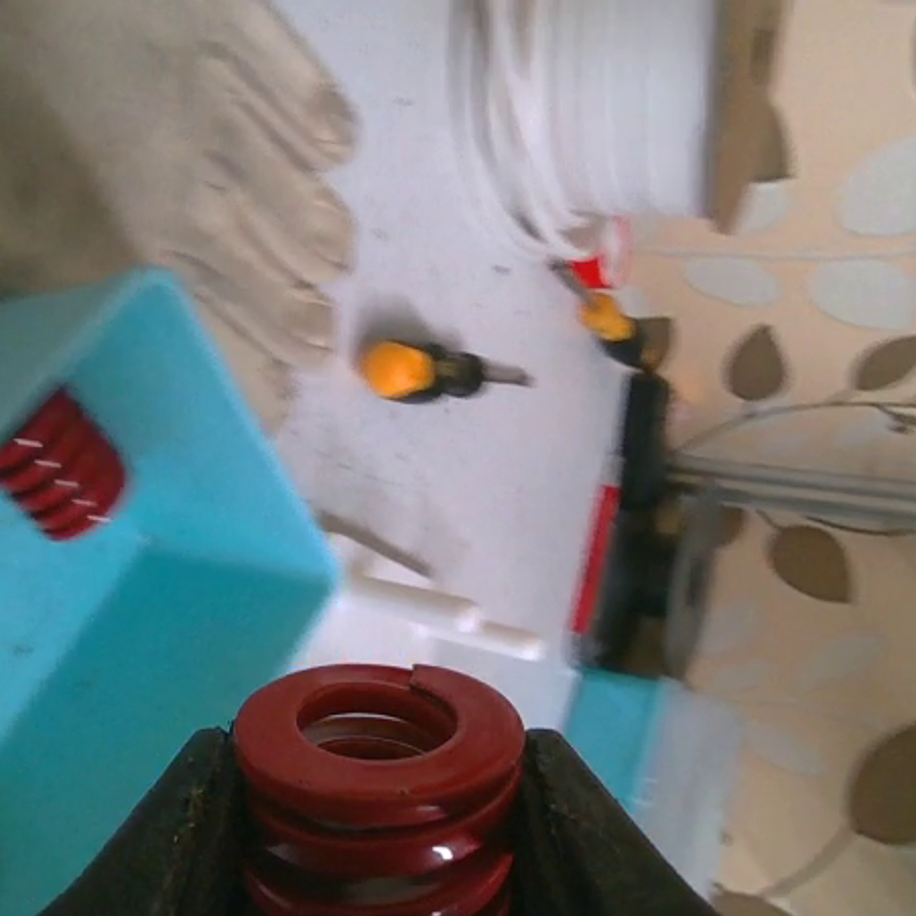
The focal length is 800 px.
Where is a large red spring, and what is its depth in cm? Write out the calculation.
Pixel: (382, 770)
Opposite edges: (252, 819), (506, 819)
Size in the image = 506 − 252 = 254 px
Actual size ≈ 2.5 cm
Depth = focal length × actual size ÷ size in the image = 800 × 2.5 ÷ 254 = 7.9 cm
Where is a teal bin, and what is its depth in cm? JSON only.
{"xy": [31, 675], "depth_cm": 22.3}
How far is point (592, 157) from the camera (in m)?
0.383
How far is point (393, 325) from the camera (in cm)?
36.2
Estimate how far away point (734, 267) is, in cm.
63.1
